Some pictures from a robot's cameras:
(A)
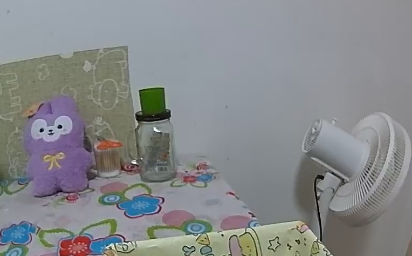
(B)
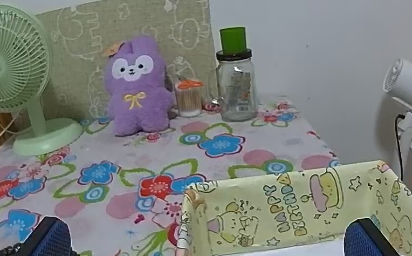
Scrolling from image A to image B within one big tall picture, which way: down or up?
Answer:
down
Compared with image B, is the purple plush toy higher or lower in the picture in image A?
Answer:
lower
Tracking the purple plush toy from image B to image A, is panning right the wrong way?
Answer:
yes
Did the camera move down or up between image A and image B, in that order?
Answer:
down
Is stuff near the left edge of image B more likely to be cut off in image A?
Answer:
yes
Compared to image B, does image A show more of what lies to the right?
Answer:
yes
